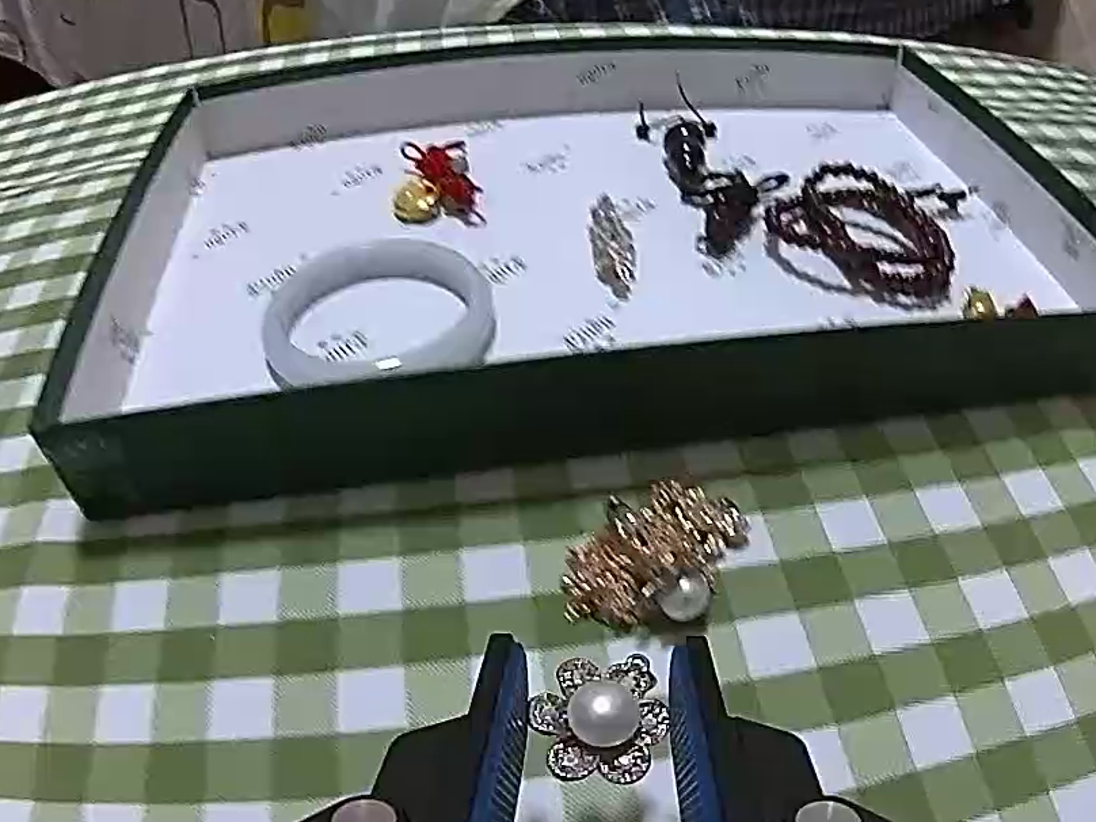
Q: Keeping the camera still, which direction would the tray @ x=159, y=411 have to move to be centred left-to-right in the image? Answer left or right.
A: Right
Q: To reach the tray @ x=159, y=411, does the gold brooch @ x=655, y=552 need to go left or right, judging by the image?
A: Left
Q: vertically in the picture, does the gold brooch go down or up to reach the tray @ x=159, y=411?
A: Up
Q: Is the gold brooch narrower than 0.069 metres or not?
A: Yes
